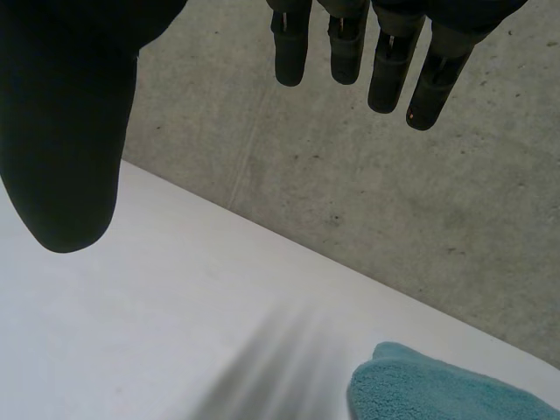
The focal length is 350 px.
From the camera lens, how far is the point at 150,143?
752mm

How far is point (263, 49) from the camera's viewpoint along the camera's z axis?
2.091 ft

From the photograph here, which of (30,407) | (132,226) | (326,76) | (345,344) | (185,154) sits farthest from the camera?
(185,154)

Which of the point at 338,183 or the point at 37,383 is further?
the point at 338,183

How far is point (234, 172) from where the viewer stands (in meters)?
0.696

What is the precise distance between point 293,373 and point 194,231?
293 mm

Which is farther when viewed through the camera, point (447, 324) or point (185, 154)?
point (185, 154)

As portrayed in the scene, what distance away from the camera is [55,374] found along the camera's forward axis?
0.236 metres

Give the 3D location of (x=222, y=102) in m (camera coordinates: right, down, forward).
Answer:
(-0.107, -0.207, 0.682)

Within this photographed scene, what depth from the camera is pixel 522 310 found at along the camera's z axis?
0.561m

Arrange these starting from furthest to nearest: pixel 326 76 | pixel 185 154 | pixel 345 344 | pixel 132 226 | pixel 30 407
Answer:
pixel 185 154 → pixel 326 76 → pixel 132 226 → pixel 345 344 → pixel 30 407

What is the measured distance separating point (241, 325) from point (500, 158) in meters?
0.473

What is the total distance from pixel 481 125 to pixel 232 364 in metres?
0.510

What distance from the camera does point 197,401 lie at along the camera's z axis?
0.840 feet

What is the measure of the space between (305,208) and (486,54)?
0.382m

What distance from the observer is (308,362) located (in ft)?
1.119

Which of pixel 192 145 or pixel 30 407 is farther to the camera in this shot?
pixel 192 145

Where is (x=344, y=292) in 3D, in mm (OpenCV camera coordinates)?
(104, 132, 531)

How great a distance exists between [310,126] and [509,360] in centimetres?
49.2

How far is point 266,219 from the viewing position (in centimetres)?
68.9

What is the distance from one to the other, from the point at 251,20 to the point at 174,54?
6.97 inches

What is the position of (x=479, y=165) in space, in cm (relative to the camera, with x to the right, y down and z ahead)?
(32.5, -6.7, 55.0)

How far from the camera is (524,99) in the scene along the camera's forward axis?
0.517 m
